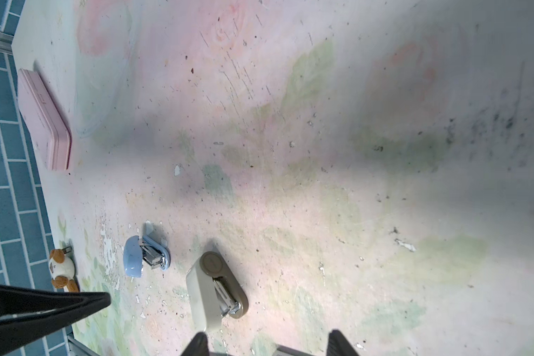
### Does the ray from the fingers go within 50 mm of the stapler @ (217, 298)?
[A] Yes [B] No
B

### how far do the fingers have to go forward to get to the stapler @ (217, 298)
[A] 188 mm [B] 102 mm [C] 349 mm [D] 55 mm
B

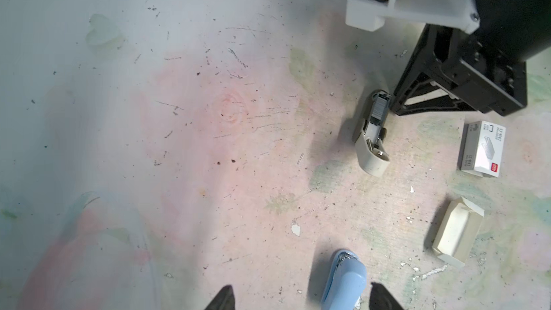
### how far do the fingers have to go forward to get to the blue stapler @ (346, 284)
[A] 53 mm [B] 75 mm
B

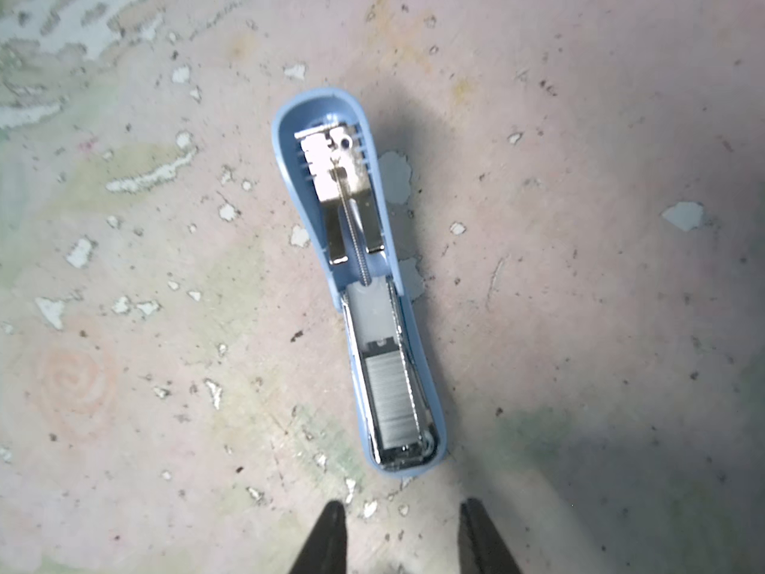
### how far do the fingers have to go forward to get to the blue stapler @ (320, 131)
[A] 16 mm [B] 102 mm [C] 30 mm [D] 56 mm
D

